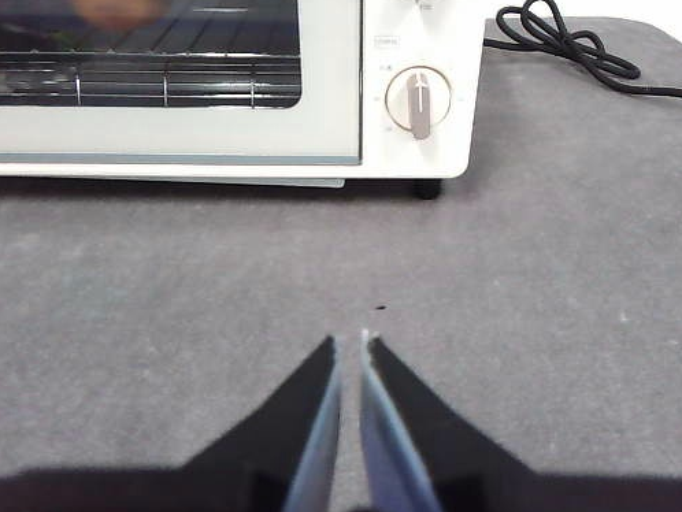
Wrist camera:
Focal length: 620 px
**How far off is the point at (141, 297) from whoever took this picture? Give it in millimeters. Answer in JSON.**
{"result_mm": 325}

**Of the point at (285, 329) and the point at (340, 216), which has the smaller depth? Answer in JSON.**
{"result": "point at (285, 329)"}

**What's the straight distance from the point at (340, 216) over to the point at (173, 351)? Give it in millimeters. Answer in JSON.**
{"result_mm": 140}

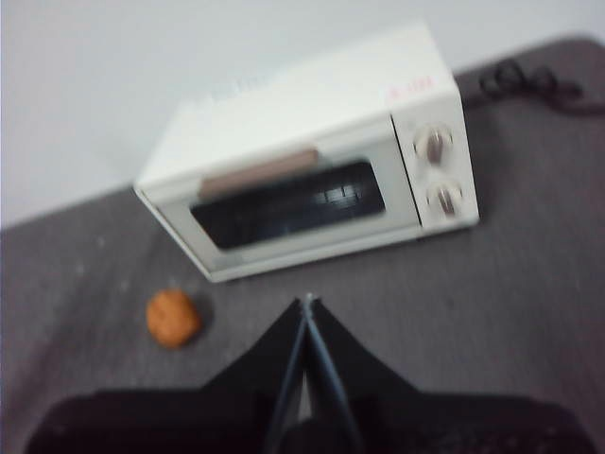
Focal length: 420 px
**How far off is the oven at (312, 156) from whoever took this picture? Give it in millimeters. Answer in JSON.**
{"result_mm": 423}

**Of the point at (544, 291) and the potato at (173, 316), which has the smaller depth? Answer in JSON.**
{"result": "point at (544, 291)"}

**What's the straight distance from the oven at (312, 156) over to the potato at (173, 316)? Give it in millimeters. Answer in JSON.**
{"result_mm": 270}

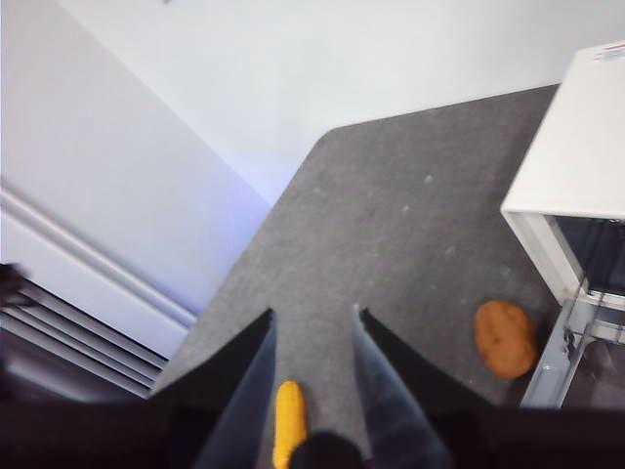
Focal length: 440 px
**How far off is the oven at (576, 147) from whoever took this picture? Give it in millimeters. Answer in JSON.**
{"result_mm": 367}

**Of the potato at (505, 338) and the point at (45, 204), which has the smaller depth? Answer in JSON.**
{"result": "potato at (505, 338)"}

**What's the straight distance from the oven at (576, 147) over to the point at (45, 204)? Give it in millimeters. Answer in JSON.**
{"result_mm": 1197}

